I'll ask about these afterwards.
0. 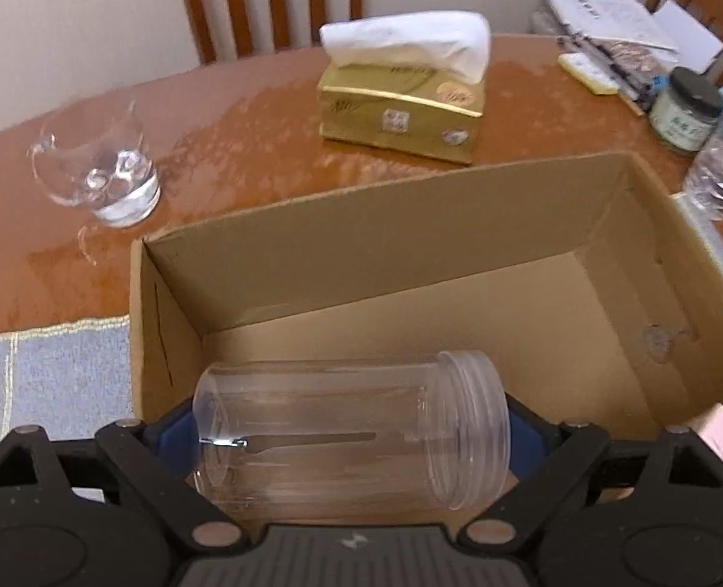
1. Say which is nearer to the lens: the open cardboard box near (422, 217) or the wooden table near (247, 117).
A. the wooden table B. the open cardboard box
B
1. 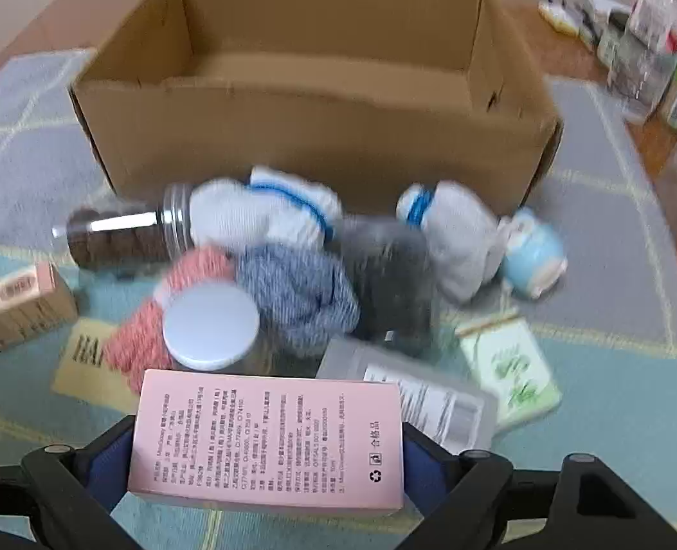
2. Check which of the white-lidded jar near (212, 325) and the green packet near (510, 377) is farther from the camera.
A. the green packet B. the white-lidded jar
A
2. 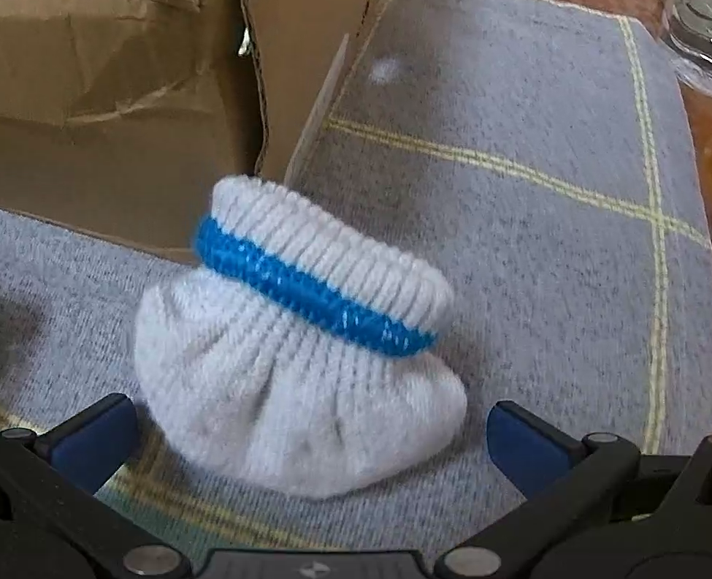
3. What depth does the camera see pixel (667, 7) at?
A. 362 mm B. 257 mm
B
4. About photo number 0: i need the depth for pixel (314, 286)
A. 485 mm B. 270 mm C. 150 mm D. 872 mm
B
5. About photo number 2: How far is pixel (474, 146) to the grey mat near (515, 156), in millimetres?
18 mm
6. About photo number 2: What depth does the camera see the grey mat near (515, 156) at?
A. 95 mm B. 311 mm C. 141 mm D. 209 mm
D
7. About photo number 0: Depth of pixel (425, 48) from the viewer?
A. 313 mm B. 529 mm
A
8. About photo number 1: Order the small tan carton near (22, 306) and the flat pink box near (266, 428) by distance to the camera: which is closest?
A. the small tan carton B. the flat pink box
B
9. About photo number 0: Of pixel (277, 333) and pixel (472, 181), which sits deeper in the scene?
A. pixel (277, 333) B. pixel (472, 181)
A
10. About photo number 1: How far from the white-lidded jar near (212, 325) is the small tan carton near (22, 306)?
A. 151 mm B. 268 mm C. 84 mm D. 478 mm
A
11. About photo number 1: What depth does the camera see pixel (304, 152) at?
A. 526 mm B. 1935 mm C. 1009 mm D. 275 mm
D
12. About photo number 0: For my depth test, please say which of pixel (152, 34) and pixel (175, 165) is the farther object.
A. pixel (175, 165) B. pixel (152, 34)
B
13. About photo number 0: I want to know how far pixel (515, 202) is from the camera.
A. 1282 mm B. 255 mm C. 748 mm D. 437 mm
B
